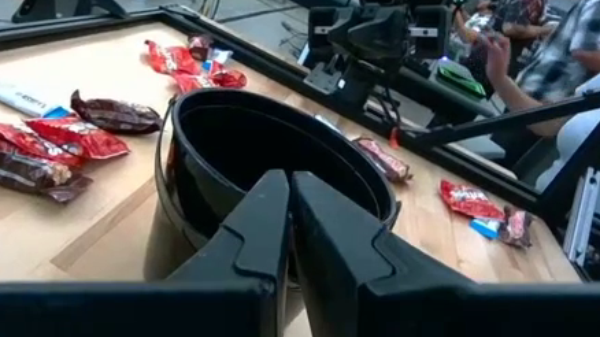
Q: As the camera sees it, on which side, left or right, is the round black plastic cup free to be touched without a sideways swipe also catching the dark brown candy at (119, 117)? Format: JSON
A: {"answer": "right"}
Q: Suppose someone exchanges the positions of the round black plastic cup and the dark brown candy at (119, 117); where would the dark brown candy at (119, 117) sit relative to the round black plastic cup in the photo, left or right? Format: JSON
A: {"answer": "right"}
